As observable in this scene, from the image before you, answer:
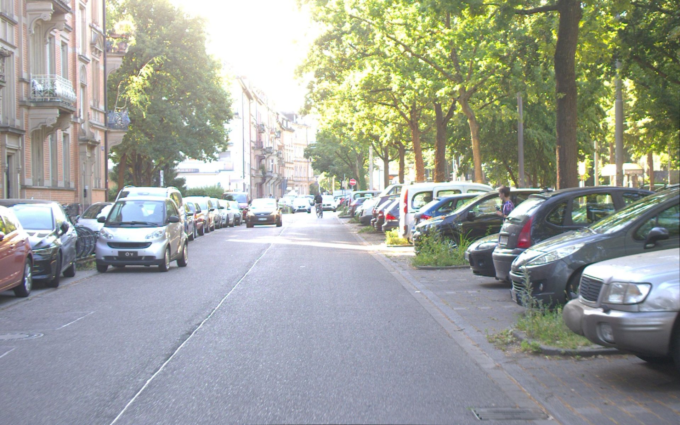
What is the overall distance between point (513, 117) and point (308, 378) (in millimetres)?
49742

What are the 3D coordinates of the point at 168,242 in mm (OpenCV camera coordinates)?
(-3471, 701, 24848)

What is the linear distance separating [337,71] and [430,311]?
43.4m

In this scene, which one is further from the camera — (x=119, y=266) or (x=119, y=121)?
(x=119, y=121)

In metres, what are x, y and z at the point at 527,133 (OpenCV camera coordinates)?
(9.92, -3.88, 63.47)

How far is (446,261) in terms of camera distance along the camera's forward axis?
78.4 ft

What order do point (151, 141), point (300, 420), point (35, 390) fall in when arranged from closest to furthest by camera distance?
point (300, 420), point (35, 390), point (151, 141)

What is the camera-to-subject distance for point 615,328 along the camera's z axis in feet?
29.7

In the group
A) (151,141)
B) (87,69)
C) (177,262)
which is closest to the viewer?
(177,262)

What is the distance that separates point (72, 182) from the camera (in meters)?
47.5

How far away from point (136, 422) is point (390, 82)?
142ft

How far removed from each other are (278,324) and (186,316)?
60.0 inches

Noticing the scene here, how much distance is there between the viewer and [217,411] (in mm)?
8544

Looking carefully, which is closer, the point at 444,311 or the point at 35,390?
the point at 35,390

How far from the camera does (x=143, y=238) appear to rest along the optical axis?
81.4ft

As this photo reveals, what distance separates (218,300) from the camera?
17.7m

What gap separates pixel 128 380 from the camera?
1013 centimetres

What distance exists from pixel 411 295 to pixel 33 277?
18.9 feet

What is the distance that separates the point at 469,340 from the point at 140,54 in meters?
60.1

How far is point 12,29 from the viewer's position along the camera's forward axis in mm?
39090

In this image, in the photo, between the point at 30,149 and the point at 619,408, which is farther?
the point at 30,149

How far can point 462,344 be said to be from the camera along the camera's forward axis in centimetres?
1241

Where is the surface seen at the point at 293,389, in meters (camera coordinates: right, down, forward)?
(-0.34, 1.40, 9.44)
